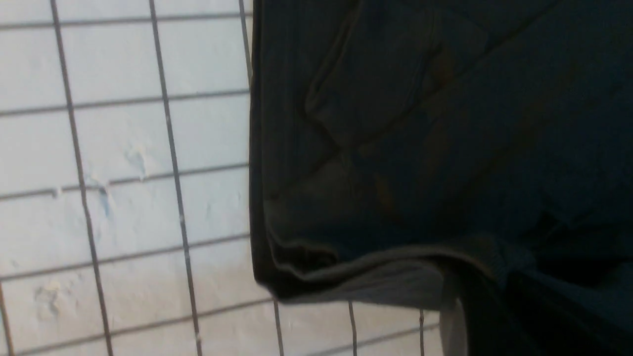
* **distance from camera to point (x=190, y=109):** 0.248m
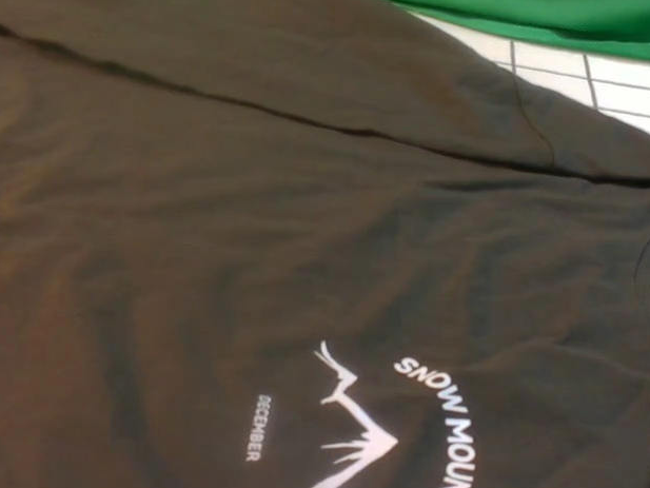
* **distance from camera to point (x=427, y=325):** 0.374m
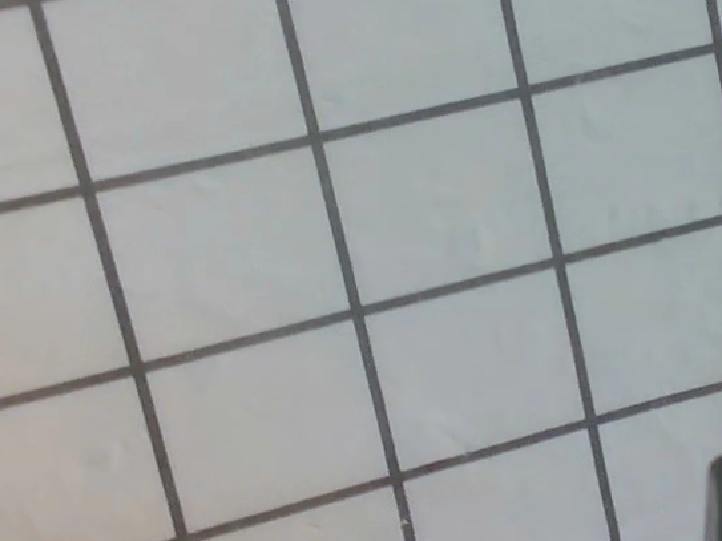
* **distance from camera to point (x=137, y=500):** 0.266m
